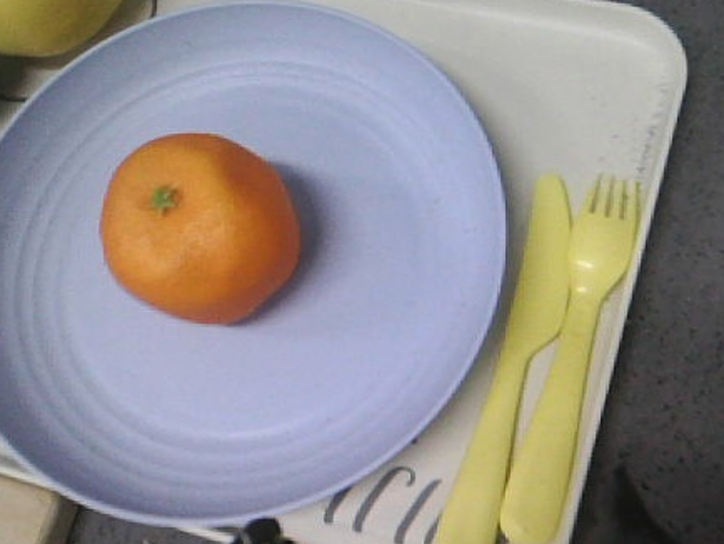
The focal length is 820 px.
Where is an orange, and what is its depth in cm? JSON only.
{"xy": [197, 217], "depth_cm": 28.4}
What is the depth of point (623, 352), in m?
0.325
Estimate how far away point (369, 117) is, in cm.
36.2
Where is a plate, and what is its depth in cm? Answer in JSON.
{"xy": [164, 421], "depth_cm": 33.4}
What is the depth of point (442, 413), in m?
0.322
